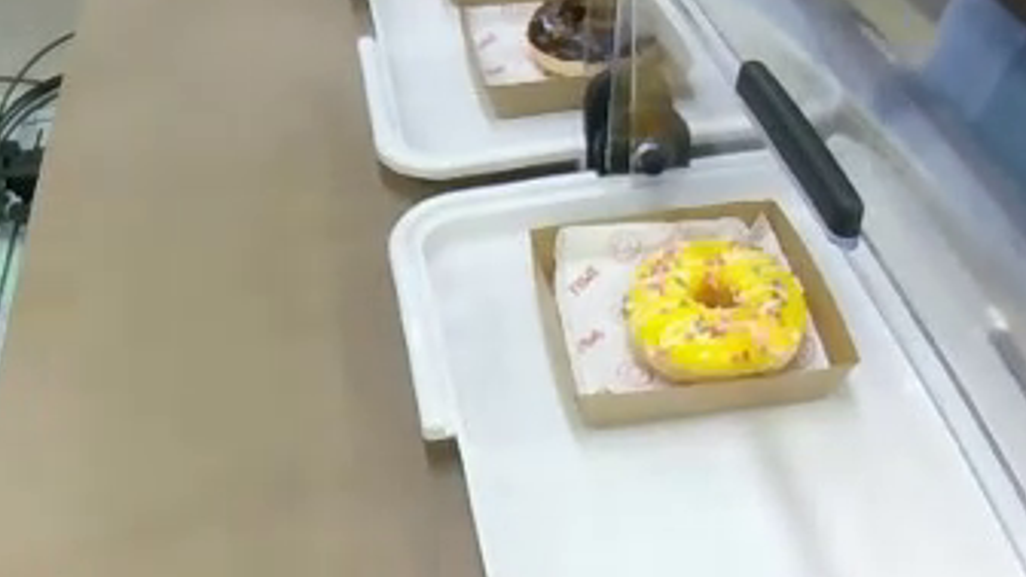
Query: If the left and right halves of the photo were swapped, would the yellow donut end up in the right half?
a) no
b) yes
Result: a
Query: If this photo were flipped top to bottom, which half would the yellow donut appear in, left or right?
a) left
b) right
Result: b
